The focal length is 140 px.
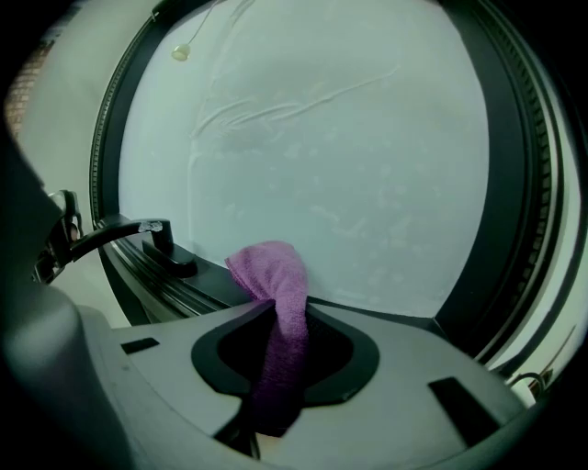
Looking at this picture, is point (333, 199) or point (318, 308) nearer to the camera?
point (318, 308)

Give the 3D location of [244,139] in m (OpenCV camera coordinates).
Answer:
(-0.054, -0.101, 0.129)

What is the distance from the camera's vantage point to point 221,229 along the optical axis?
160 millimetres

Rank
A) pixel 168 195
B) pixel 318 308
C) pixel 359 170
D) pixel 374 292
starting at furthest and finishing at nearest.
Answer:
pixel 168 195 > pixel 374 292 > pixel 359 170 > pixel 318 308

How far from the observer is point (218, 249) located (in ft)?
0.555

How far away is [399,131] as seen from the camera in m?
0.096

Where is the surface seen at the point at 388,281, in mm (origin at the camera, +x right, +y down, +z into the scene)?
(103, 53, 131)

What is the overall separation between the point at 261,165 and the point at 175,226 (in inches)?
6.90

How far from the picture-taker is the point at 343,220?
12.9cm

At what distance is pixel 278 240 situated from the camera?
0.147 metres

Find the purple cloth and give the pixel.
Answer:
[274, 295]

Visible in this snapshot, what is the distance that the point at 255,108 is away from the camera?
11.8cm

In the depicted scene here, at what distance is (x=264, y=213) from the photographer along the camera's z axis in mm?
144

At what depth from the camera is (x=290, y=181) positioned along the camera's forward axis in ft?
0.428

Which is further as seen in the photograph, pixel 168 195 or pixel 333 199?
pixel 168 195

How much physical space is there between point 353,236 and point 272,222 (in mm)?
83

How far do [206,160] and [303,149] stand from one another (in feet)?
0.399

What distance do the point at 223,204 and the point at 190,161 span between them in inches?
3.34
